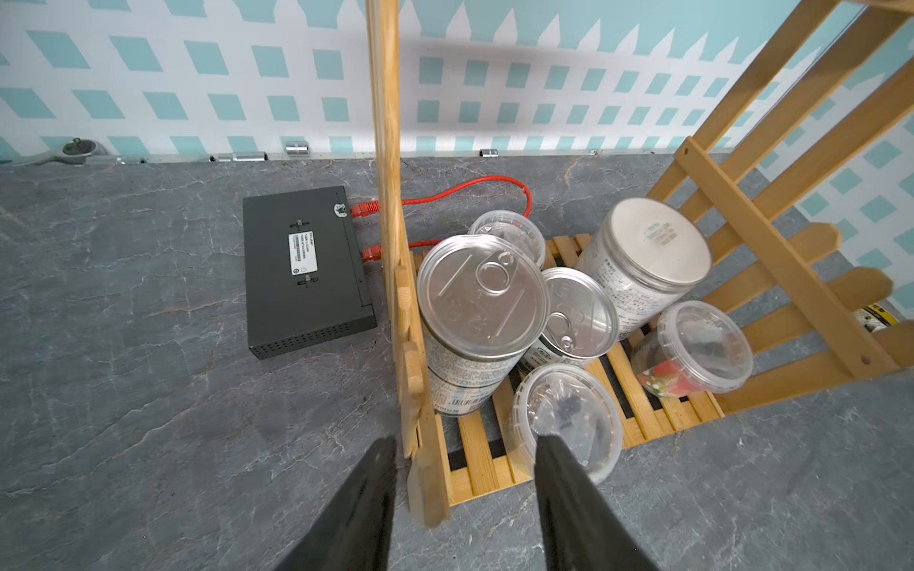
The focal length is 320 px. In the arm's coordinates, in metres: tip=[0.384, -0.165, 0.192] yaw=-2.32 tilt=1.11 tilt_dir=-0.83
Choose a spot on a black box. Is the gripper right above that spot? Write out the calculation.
Black box: at (307, 266)
Where the gripper would land: (424, 498)
Error right in the image ~ -0.121 m
Error up in the image ~ 0.166 m
Image right, in the arm's axes = (cos(yaw), sin(yaw)) = (cos(-2.32), sin(-2.32)) = (-0.681, -0.732)
Image up, in the arm's axes = (-sin(yaw), cos(yaw)) = (0.732, -0.681)
Move = error right * image right + error up * image up = -0.121 * (-0.681, -0.732) + 0.166 * (0.732, -0.681) = (0.204, -0.024) m
Goal = tip + move = (0.384, -0.165) + (0.204, -0.024) = (0.588, -0.189) m
Distance to move = sqrt(0.204**2 + (-0.024)**2) = 0.205 m
Lined up (within 0.02 m)? 0.205 >= 0.02, so no
